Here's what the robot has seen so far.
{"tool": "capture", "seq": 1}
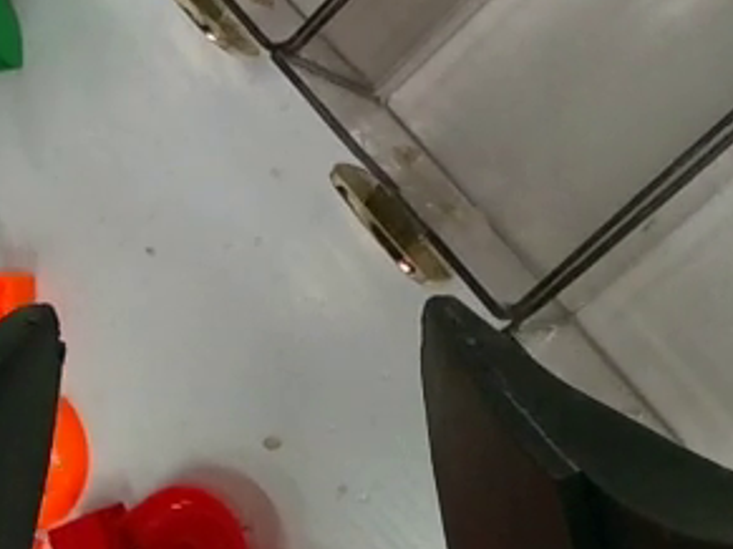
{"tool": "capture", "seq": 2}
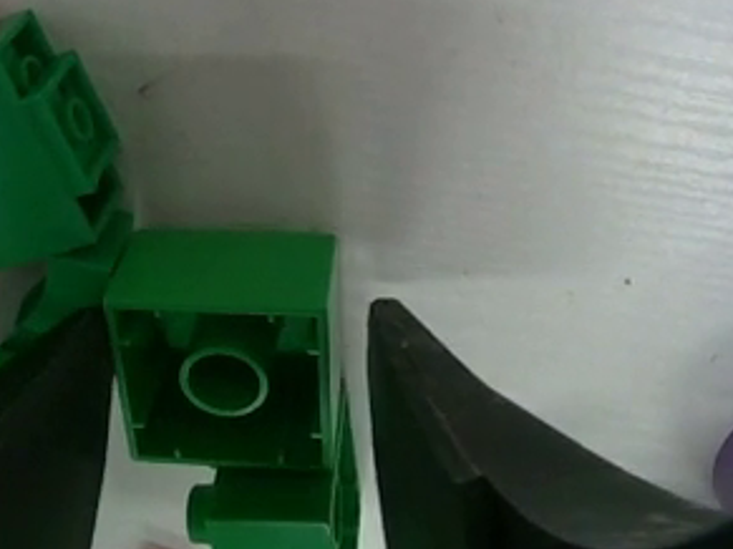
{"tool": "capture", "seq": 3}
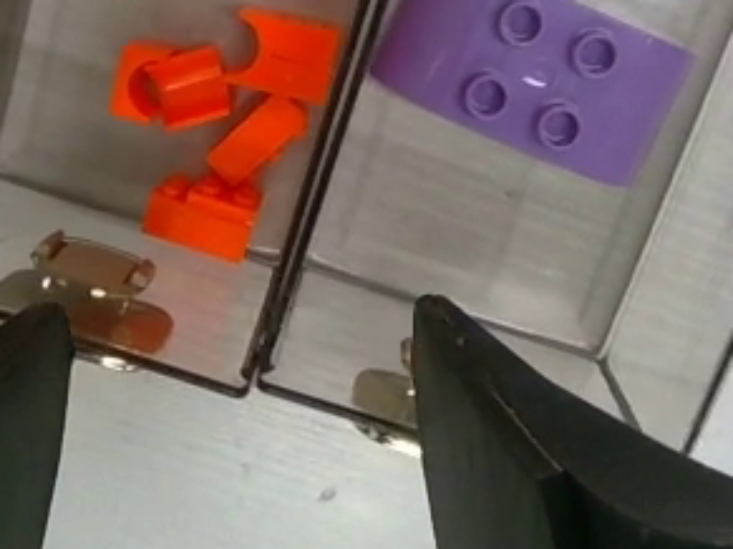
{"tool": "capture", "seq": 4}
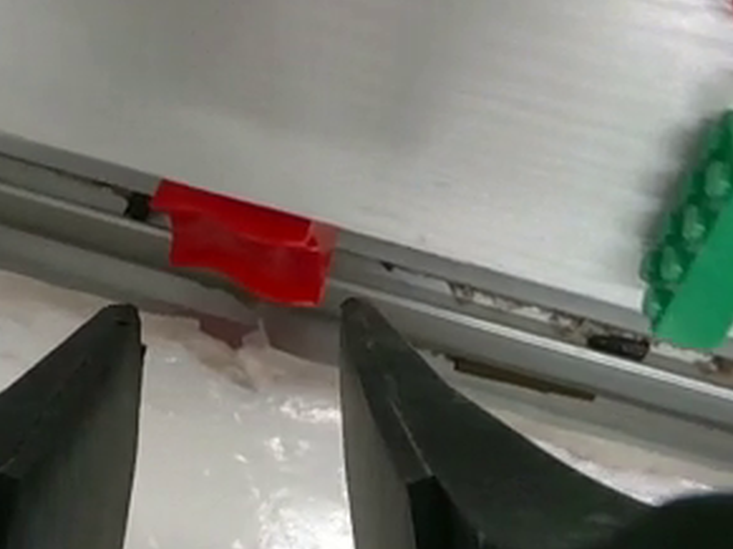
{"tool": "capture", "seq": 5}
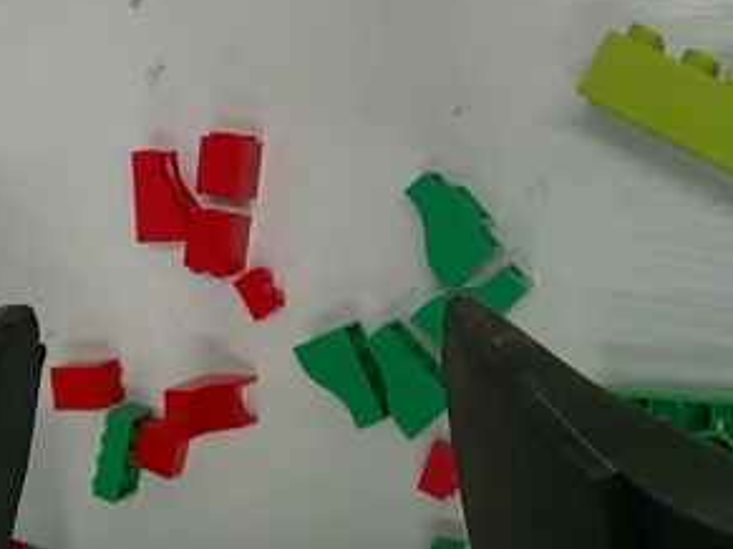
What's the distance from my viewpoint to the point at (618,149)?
Depth: 11.7 inches.

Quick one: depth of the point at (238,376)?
It's 13.3 inches away.

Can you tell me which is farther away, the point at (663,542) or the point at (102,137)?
The farther one is the point at (102,137).

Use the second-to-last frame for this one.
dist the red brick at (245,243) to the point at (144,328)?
1.2 inches

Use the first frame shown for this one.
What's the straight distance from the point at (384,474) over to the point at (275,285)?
Close to 2.4 inches.

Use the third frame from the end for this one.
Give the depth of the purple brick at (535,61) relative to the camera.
Depth: 7.9 inches.

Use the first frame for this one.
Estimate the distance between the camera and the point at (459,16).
The camera is 10.8 inches from the point at (459,16).

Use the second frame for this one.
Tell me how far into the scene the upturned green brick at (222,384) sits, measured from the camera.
Approximately 5.7 inches.

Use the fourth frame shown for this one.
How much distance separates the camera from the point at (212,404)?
It's about 7.9 inches away.

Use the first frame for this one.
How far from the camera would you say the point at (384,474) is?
Roughly 11.1 inches from the viewpoint.

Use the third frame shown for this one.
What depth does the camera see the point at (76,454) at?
Roughly 10.2 inches.

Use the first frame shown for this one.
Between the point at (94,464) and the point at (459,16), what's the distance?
Roughly 7.0 inches.

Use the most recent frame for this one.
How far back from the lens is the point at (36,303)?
Looks like 14.5 inches.

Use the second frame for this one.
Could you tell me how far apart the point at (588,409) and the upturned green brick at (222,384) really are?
Roughly 2.6 inches.

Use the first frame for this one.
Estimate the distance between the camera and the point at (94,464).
About 12.4 inches from the camera.

